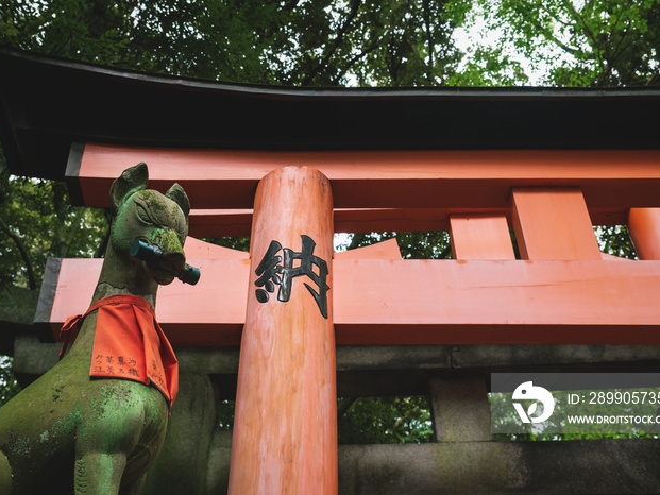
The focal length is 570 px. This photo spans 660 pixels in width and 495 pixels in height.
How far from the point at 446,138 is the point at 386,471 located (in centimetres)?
253

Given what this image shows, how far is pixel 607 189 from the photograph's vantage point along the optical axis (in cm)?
415

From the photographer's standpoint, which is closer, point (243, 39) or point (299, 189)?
point (299, 189)

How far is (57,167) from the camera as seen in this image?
4326mm

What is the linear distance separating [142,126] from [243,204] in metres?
0.91

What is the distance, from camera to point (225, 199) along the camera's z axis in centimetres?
406

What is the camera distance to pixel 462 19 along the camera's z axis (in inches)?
358

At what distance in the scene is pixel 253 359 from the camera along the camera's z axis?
10.0 ft

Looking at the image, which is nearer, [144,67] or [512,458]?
[512,458]

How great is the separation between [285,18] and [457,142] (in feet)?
16.4

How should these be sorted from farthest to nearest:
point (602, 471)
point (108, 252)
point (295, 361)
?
point (602, 471), point (295, 361), point (108, 252)

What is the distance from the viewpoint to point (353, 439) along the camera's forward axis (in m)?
7.61

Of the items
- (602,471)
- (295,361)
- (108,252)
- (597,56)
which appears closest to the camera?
(108,252)

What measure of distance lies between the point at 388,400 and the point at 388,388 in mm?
4772

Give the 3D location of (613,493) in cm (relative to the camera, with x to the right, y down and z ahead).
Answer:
(213, 185, 429)

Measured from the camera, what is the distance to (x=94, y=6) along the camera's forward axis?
23.2 ft

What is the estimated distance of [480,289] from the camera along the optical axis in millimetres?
3496

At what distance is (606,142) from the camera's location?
4209 millimetres

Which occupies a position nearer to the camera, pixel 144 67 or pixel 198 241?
pixel 198 241

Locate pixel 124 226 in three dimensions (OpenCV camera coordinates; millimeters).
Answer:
(-844, -85, 2326)

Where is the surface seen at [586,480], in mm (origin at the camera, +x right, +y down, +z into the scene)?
(1933, 1761, 4309)

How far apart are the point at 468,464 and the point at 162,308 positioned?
8.70 ft

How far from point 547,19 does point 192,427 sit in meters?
8.23
